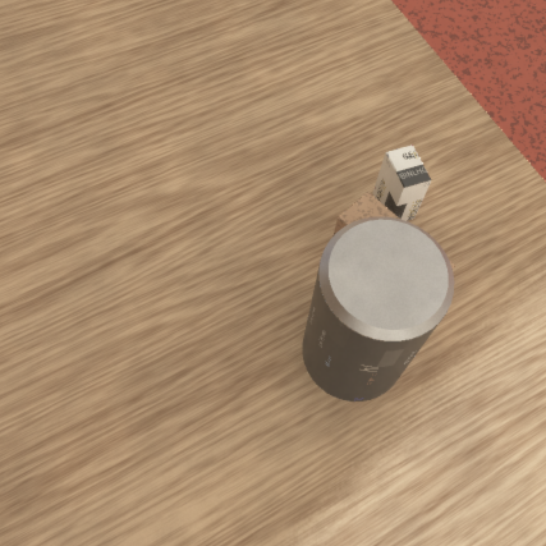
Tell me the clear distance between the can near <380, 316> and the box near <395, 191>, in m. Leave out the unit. 0.065
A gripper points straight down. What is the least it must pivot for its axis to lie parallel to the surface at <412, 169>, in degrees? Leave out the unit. 90
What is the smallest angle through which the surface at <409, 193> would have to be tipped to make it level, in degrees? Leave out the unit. 90
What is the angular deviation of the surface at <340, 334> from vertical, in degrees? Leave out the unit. 0
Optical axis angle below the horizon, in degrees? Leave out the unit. 65
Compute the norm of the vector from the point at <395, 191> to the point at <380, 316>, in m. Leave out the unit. 0.152
